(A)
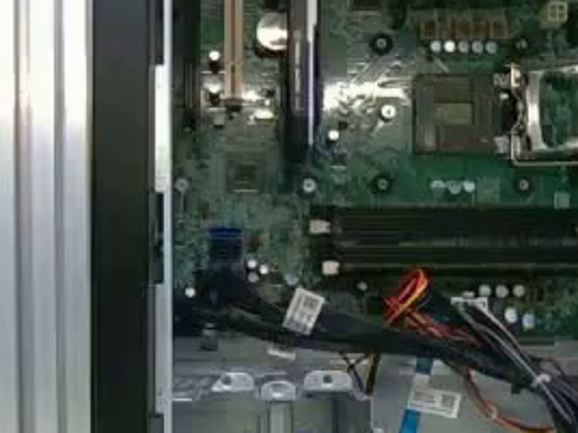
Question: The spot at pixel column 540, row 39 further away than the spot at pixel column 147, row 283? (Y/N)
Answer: Y

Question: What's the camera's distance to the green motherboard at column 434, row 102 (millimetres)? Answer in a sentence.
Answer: Its depth is about 463mm.

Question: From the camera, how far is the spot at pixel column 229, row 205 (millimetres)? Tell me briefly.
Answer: Estimated at 450mm.

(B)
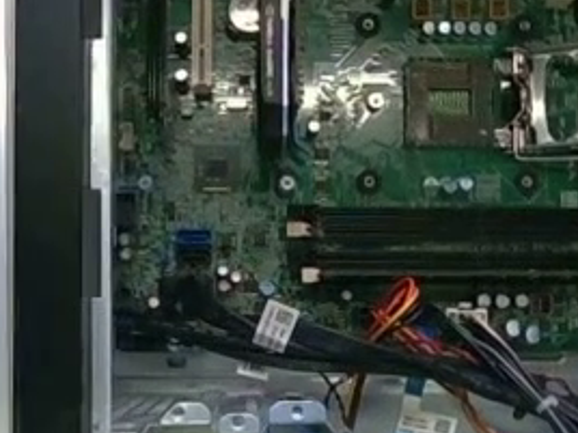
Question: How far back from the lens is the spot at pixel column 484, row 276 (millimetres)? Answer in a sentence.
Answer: That's 398mm.

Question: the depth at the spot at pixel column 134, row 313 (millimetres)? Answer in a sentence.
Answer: The spot at pixel column 134, row 313 sits about 379mm away.

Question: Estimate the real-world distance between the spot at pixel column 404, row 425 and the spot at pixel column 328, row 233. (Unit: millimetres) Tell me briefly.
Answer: ~94mm

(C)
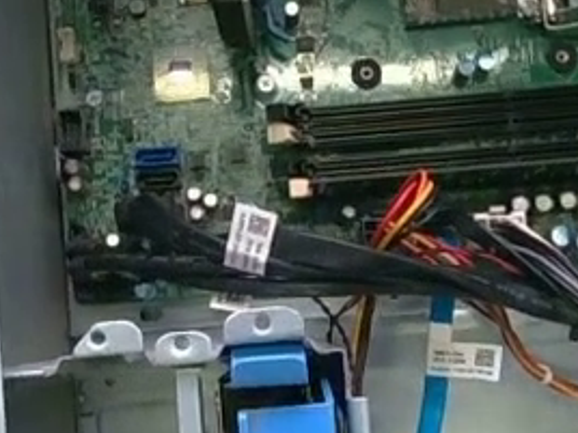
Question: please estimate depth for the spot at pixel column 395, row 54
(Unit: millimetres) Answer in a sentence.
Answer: The depth is 338mm.

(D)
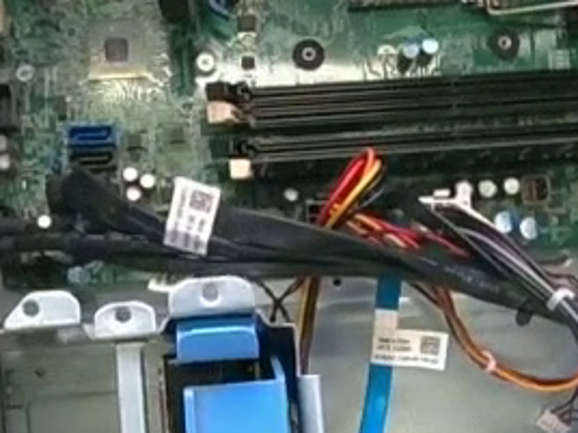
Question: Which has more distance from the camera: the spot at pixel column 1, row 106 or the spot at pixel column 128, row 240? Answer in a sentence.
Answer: The spot at pixel column 1, row 106 is deeper.

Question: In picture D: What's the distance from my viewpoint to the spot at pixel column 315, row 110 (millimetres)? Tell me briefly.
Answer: Estimated at 316mm.

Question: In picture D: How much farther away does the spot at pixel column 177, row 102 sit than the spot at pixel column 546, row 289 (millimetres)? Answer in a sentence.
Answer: I'd say 66mm.

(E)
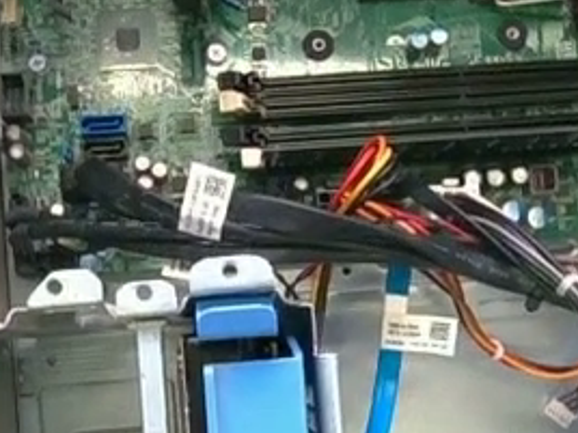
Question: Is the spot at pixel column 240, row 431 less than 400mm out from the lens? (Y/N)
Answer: Y

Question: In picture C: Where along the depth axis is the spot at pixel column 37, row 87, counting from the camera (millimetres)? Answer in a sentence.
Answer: That's 302mm.

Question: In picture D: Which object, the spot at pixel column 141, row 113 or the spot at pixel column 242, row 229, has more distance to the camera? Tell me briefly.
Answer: Probably the spot at pixel column 141, row 113.

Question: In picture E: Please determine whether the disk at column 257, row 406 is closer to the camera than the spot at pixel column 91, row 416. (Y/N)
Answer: Y

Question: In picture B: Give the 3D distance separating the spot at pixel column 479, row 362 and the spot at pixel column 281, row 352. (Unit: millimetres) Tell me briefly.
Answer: Just about 84mm.

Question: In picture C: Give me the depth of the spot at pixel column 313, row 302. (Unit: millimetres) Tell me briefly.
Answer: About 282mm from the camera.

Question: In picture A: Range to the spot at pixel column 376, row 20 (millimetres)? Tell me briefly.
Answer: Depth: 468mm.

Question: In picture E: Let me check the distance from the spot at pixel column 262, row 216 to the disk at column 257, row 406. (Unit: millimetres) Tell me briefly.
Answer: 83mm or so.

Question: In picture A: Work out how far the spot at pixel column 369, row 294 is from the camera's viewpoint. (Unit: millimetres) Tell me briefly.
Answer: Roughly 442mm.

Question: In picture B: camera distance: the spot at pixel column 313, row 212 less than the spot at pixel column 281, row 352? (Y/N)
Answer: N

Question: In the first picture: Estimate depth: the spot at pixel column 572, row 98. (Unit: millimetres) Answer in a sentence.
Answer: The depth is 468mm.

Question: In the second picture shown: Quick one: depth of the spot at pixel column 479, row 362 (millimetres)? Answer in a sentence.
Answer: Its depth is about 349mm.

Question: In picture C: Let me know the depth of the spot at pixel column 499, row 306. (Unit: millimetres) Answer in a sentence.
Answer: It's roughly 292mm from the lens.

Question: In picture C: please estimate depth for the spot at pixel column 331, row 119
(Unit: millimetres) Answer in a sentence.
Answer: The depth is 325mm.

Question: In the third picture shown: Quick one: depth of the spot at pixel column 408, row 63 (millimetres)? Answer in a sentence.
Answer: It's roughly 338mm from the lens.

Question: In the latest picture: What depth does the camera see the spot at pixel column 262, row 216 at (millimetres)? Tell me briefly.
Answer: Depth: 248mm.

